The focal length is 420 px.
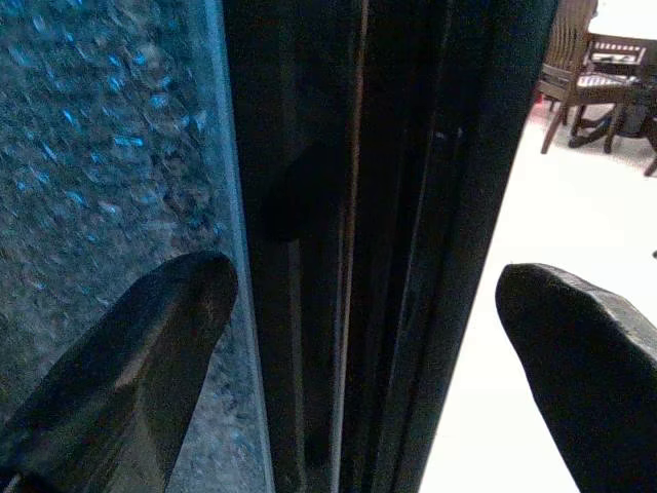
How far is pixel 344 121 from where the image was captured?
89mm

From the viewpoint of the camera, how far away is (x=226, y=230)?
10.8 cm

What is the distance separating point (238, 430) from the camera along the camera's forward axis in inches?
6.75

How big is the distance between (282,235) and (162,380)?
49 millimetres

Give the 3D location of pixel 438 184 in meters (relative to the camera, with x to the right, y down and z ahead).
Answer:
(0.026, -0.014, 0.098)

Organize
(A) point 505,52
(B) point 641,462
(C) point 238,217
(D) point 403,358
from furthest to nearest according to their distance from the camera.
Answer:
(D) point 403,358, (C) point 238,217, (A) point 505,52, (B) point 641,462

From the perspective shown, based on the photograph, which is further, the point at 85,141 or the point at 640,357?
the point at 85,141

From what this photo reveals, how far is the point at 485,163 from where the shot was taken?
0.095 meters

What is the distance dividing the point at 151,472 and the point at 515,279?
83 millimetres

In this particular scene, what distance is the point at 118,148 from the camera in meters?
0.097

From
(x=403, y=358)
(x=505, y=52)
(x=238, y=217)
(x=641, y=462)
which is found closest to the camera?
(x=641, y=462)

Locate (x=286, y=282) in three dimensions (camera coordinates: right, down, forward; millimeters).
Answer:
(-11, 11, 113)

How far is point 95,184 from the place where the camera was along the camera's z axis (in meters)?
0.102

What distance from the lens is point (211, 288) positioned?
84mm

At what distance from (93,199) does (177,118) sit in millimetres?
34

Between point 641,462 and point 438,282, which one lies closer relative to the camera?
point 641,462

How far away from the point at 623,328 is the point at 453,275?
4.9 centimetres

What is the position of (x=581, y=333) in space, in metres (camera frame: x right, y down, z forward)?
(0.043, 0.015, 0.071)

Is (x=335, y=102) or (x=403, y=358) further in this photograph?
(x=403, y=358)

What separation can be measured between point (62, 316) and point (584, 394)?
0.147m

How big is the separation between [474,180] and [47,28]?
9.6 centimetres

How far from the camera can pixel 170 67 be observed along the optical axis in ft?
0.279

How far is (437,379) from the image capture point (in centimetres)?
14.5
